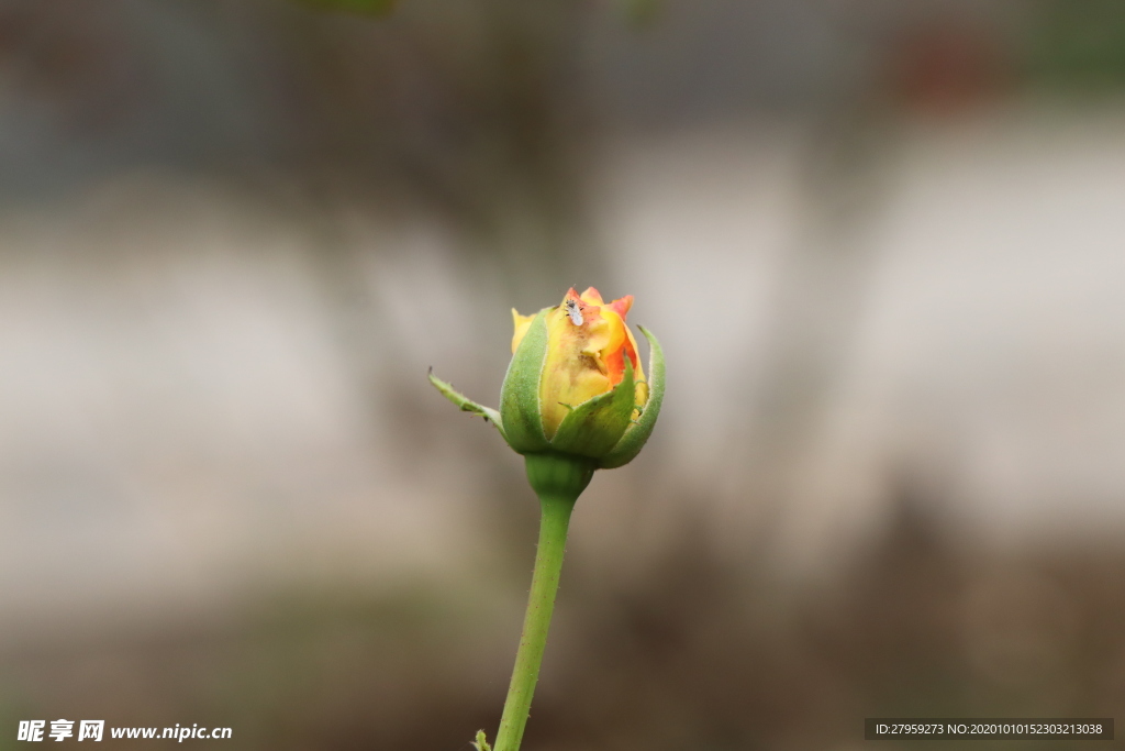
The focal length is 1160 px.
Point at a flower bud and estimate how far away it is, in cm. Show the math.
Pixel: (576, 384)
Edge pixels: (457, 405), (661, 366)
Size in pixels = sqrt((661 - 457)^2 + (405 - 366)^2) = 208 px
Real size ≈ 2.5 cm
Distance from the camera = focal length * real size / size in pixels = 1160 * 2.5 / 208 = 13.9 cm
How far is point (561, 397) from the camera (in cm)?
14.1
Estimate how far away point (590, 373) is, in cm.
14.1
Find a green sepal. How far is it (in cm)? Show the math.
Pixel: (646, 415)
Edge pixels: (622, 465), (659, 342)
Size in pixels = sqrt((659 - 622)^2 + (465 - 342)^2) = 128 px
Real size ≈ 1.5 cm
Distance from the camera = focal length * real size / size in pixels = 1160 * 1.5 / 128 = 13.6 cm
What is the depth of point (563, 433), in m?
0.138
